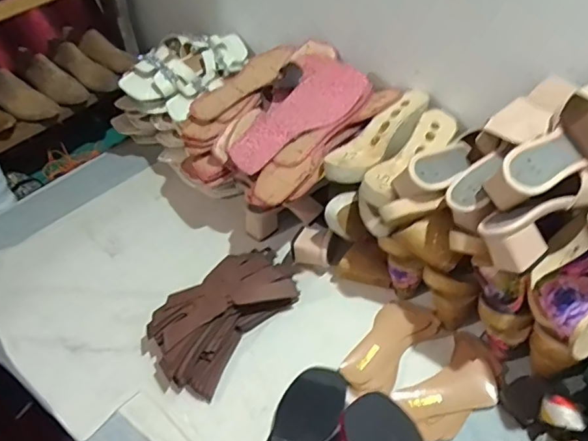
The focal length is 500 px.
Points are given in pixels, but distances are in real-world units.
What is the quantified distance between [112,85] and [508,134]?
1033 millimetres

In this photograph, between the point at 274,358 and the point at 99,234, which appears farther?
the point at 99,234

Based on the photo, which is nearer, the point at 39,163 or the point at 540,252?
the point at 540,252

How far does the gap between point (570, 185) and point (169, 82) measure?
0.703 meters

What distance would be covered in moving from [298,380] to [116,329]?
0.993ft

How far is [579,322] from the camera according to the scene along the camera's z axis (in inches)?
21.33

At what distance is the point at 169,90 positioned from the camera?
96.0 centimetres

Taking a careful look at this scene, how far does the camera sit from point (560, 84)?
2.206ft

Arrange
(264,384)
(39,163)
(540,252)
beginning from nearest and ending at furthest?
(540,252), (264,384), (39,163)

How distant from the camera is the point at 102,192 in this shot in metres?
1.022

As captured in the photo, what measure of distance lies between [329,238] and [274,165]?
0.152 meters

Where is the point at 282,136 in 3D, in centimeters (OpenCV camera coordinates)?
(-1.8, -13.7, 81.6)

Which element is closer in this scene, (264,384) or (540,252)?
(540,252)

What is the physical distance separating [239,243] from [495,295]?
46.6 cm

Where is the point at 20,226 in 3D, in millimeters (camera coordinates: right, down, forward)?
(-505, 11, 937)

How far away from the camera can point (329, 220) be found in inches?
31.29

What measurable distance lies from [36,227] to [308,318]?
1.754 feet

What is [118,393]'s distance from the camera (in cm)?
70.8

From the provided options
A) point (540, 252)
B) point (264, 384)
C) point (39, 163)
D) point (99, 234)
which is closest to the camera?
point (540, 252)

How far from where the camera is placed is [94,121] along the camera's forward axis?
124.2 cm

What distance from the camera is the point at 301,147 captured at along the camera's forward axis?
0.805m

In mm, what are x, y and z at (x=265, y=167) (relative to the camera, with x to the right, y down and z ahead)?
(-46, -85, 811)

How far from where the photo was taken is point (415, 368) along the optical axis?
741mm
